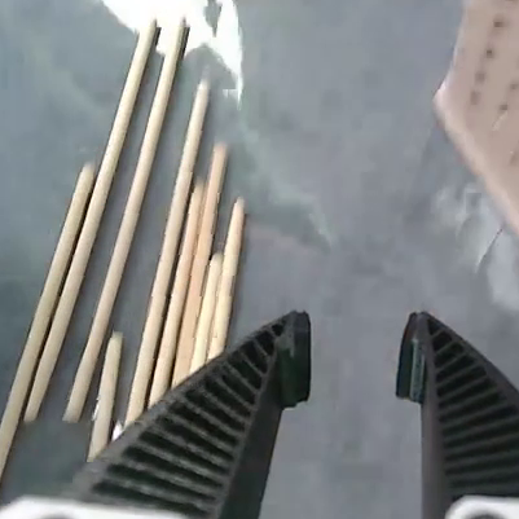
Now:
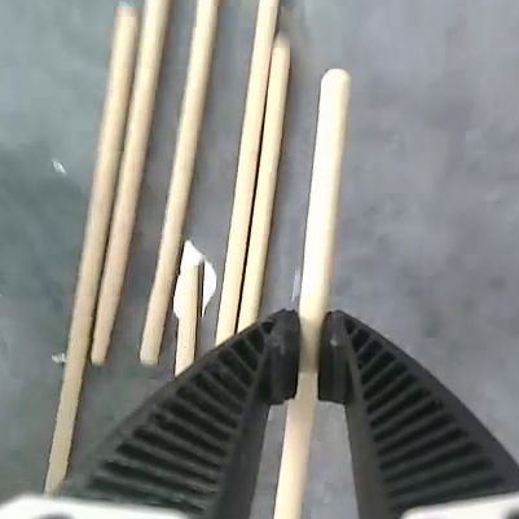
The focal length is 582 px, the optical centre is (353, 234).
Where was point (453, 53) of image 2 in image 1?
[316, 193]
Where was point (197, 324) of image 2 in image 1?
[114, 393]
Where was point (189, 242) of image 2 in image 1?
[116, 329]
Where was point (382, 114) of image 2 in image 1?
[267, 233]
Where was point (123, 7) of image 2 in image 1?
[86, 166]
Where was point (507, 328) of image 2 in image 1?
[360, 388]
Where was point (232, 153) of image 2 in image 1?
[155, 261]
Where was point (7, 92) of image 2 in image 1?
out of view
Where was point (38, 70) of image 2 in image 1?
[17, 206]
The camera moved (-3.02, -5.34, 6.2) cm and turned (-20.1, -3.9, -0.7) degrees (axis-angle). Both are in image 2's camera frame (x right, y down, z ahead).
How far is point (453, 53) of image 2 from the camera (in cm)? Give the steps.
Same point in image 1: (316, 193)
Lens distortion: small
Corrected for the turn = (316, 193) rotated by (20.1, 3.9, 0.7) degrees = (356, -27)
Shift in x = 356 − 453 = -97 px
Pixels from centre = 356 − 353 = 3 px
Depth = (focal length × move right − pixels from centre × move ahead) / shift = (582 × (-3.02) − 3 × 6.2) / (-97) = (-1757.64 − 18.6) / (-97) = -1776.24 / (-97) = 18.3 cm
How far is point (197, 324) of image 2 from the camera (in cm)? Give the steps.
Same point in image 1: (114, 393)
Lens distortion: small
Corrected for the turn = (114, 393) rotated by (20.1, 3.9, 0.7) degrees = (165, 181)
Shift in y = 181 − 324 = -143 px
Pixels from centre = 181 − 234 = -53 px
Depth = (focal length × move down − pixels from centre × move ahead) / shift = (582 × (-5.34) − (-53) × 6.2) / (-143) = (-3107.88 − (-328.6)) / (-143) = -2779.28 / (-143) = 19.4 cm
